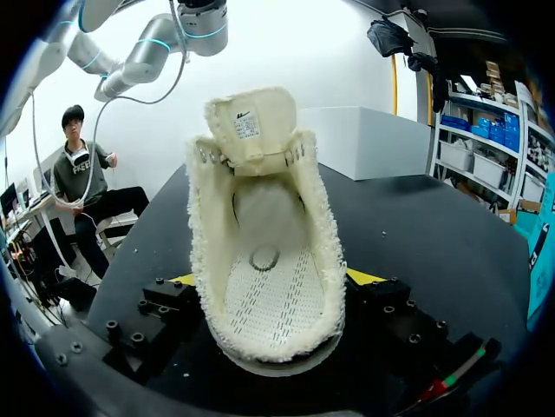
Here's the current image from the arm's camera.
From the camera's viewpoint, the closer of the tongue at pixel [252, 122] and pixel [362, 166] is the tongue at pixel [252, 122].
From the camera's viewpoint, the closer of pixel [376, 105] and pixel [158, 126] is pixel [158, 126].
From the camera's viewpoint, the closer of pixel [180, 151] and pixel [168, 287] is pixel [168, 287].
